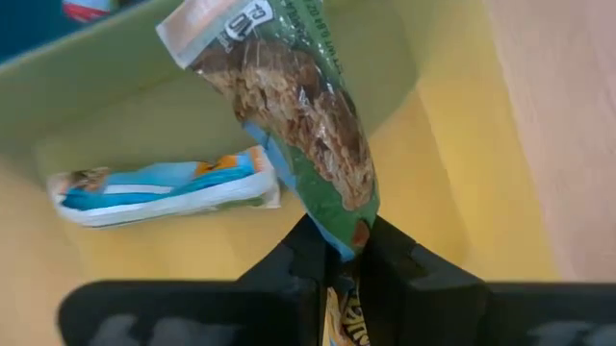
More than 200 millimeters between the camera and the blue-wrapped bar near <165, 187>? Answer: No
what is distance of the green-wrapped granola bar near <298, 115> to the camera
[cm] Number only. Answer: 7
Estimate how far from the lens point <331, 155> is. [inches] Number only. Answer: 3
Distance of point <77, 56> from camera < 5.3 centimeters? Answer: No
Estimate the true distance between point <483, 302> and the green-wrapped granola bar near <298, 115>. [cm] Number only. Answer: 5
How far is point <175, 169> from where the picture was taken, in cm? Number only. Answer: 18
